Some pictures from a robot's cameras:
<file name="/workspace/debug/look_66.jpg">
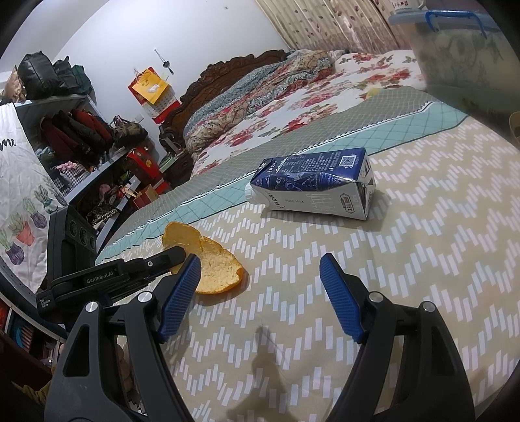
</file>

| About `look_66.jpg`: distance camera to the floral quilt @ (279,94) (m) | 1.26 |
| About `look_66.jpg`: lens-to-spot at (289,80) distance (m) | 1.24 |
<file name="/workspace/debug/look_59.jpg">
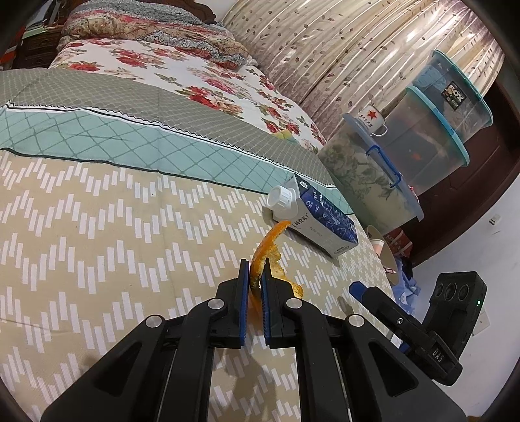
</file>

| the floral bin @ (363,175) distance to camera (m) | 0.61 |
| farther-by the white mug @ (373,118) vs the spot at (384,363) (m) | 0.49 |
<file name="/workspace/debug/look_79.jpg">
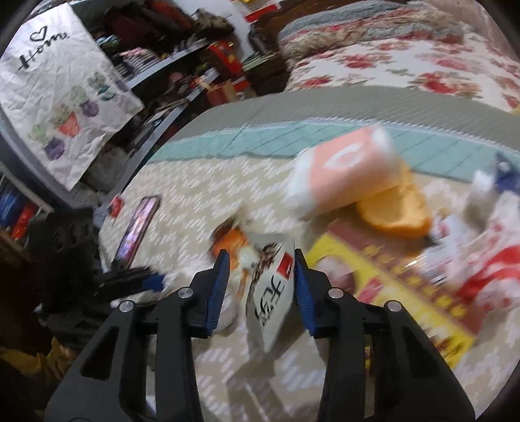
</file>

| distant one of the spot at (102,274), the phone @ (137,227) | phone @ (137,227) |
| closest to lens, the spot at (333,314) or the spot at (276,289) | spot at (333,314) |
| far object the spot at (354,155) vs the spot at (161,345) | spot at (354,155) |
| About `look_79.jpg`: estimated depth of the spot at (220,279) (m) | 0.09 |
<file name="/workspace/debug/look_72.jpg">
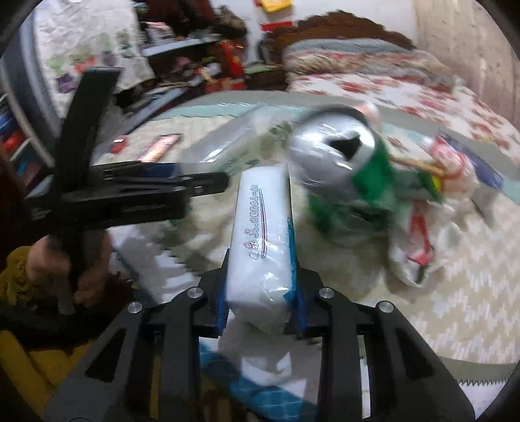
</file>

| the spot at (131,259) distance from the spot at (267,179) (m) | 0.18 |
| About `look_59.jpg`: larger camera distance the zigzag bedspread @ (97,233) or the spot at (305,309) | zigzag bedspread @ (97,233) |
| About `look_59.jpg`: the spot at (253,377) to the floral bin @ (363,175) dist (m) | 0.68 |
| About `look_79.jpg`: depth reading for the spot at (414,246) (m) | 0.11 |
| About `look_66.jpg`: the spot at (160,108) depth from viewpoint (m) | 1.91 |
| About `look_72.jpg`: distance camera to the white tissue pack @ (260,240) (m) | 0.10 |
